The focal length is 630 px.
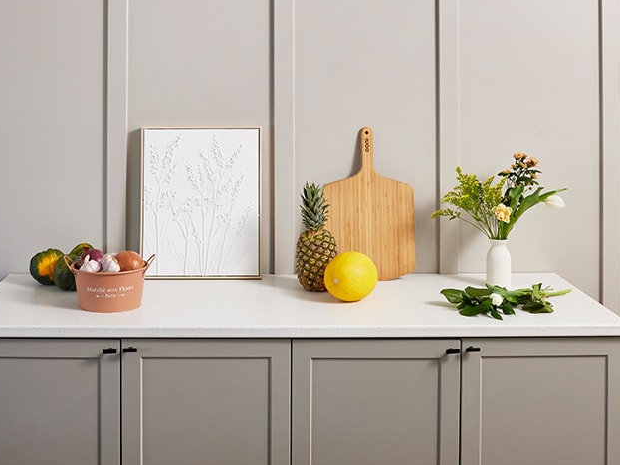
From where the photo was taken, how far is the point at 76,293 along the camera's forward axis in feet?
7.21

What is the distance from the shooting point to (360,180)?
2441 mm

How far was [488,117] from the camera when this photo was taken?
2473 millimetres

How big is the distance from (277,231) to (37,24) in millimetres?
1228

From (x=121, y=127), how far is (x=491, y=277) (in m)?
1.49

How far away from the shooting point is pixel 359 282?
6.74 feet

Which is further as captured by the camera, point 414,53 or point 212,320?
point 414,53

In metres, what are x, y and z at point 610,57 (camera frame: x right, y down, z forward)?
(1.16, -0.67, 2.47)

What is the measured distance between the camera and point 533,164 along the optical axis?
7.36 ft

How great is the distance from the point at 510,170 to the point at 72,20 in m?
1.79

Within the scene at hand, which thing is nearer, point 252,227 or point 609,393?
point 609,393

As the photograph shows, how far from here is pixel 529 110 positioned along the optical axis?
2.48m

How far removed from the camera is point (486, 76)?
8.09 ft

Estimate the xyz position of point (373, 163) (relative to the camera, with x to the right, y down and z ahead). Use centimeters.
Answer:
(25, -27, 247)

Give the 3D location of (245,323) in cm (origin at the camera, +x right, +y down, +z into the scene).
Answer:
(-19, 27, 185)

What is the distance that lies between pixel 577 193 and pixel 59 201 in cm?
203

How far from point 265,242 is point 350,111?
61 centimetres

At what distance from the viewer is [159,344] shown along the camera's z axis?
1.84m

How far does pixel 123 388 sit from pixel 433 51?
1669 millimetres

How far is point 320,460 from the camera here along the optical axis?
1.89 m
